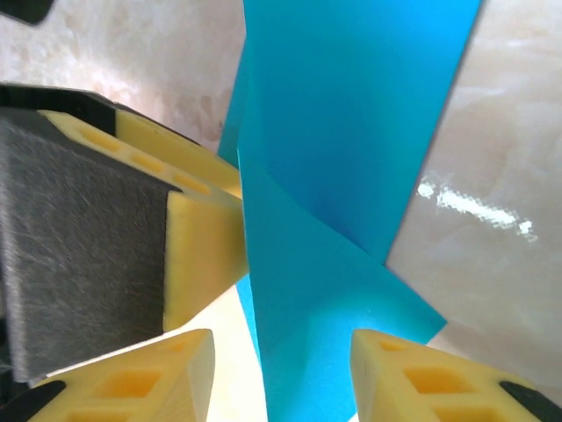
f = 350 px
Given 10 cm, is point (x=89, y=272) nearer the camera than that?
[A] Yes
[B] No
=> A
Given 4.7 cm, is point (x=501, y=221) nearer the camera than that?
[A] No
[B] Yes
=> A
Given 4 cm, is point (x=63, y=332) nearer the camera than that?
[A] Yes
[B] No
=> B
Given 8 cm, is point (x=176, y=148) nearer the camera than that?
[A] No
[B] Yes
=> A
